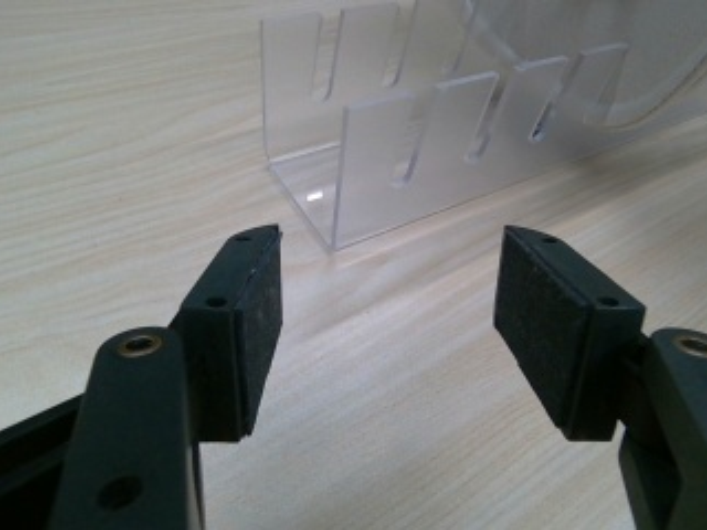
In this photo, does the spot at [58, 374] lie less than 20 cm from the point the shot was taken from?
yes
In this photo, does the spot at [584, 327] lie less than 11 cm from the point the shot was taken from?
yes
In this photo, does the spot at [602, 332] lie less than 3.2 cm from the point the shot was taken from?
no
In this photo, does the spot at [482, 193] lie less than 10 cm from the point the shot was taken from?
no
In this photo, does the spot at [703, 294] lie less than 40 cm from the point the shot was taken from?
yes
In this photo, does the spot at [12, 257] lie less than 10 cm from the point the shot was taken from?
no
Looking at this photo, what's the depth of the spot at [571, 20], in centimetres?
22.8 cm
